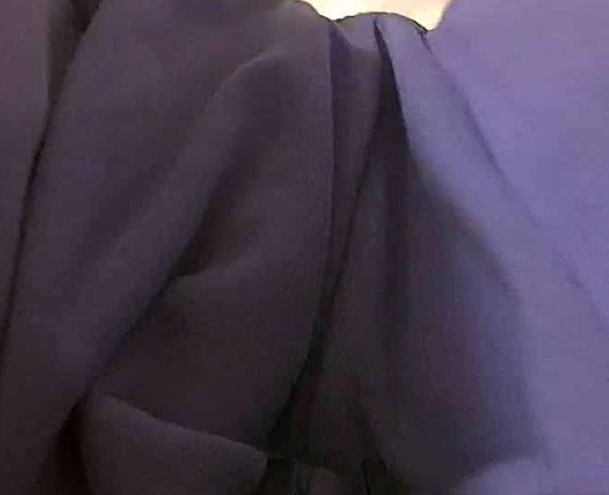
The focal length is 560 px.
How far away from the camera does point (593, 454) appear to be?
0.081 metres

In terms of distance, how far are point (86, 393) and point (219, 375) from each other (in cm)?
2.5

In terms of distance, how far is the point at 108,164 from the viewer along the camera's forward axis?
0.102 meters

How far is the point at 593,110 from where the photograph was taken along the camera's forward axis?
0.113 m

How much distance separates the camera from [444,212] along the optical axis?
0.127 m

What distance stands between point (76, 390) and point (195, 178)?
0.047 metres

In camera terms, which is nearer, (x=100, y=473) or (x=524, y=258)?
(x=100, y=473)

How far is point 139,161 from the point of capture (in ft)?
0.348

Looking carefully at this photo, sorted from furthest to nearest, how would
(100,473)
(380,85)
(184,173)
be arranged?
(380,85)
(184,173)
(100,473)

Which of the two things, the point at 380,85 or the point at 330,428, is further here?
the point at 380,85

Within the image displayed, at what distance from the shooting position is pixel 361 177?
0.451ft

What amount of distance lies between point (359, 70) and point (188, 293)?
0.268 feet

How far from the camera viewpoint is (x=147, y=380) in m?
0.096

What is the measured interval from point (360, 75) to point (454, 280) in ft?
0.210

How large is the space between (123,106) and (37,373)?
0.055 m

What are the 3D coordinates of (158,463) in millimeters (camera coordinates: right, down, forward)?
(-25, 36, 87)

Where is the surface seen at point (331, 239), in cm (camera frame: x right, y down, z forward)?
(0.6, -0.2, 12.7)

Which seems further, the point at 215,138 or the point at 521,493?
the point at 215,138

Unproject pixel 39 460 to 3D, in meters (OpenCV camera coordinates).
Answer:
(-0.044, 0.034, 0.081)

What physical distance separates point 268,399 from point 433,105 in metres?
0.086

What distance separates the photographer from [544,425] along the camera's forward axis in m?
0.091

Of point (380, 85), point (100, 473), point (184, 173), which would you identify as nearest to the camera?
point (100, 473)

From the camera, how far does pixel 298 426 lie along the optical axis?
0.116 m
